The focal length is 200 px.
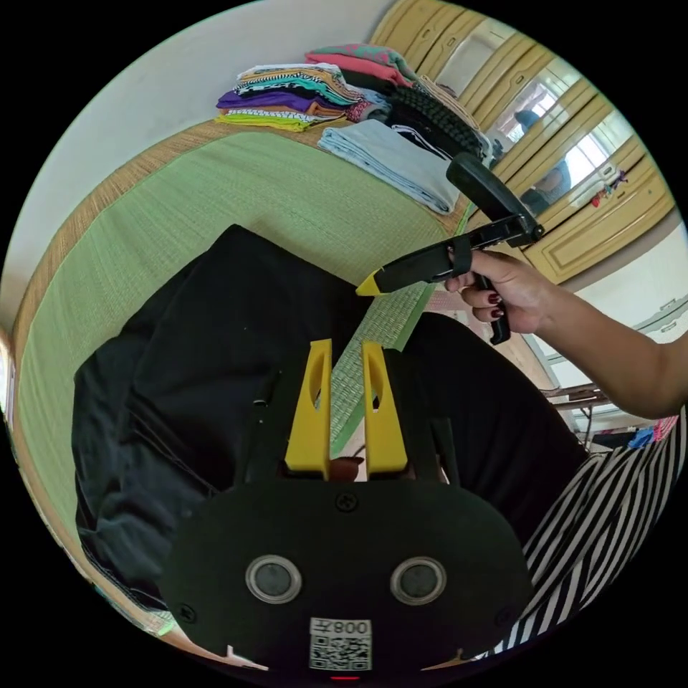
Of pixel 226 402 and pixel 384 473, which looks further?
pixel 226 402

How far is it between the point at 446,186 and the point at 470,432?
67.2cm

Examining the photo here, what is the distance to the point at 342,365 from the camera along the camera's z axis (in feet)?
0.816

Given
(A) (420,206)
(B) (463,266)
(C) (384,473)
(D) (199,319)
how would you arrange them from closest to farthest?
(C) (384,473), (B) (463,266), (D) (199,319), (A) (420,206)

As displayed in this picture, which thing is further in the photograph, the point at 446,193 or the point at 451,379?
the point at 446,193

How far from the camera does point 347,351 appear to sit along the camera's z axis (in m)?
0.251

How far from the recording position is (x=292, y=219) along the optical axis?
315 millimetres

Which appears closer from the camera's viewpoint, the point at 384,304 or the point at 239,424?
the point at 239,424

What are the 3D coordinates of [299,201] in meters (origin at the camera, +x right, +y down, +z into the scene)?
(-0.096, -0.301, 0.333)

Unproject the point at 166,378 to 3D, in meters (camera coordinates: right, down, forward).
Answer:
(-0.222, 0.034, 0.187)

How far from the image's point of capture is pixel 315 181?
364 millimetres

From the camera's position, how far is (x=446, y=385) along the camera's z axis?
25.3 centimetres

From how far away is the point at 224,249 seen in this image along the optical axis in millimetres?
240

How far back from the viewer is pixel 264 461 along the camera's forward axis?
6.1 cm

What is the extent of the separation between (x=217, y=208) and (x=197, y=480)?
448mm

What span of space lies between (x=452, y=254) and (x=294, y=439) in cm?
18.0

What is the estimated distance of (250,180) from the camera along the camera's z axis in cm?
31.7

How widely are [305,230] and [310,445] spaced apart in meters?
0.354

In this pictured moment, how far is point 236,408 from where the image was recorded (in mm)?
202

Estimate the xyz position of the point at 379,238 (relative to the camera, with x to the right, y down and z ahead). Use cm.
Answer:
(6.3, -21.9, 35.5)

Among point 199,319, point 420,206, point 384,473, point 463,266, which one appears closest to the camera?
point 384,473

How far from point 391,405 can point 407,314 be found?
0.235m

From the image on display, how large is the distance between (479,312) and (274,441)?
227mm
